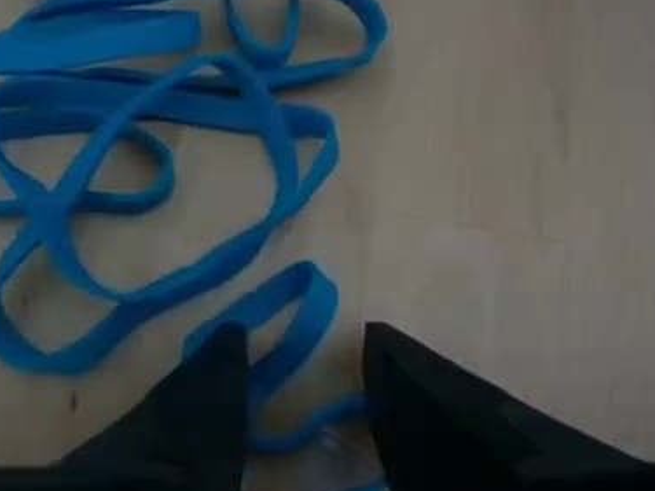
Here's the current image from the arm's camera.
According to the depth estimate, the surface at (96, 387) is 0.10 meters from the camera.
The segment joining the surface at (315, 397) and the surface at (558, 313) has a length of 0.05 meters.
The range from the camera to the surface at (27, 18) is 0.11 meters.
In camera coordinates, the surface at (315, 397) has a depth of 0.11 meters.
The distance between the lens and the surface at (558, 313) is 0.12 meters.
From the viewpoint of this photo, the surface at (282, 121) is 0.12 meters away.
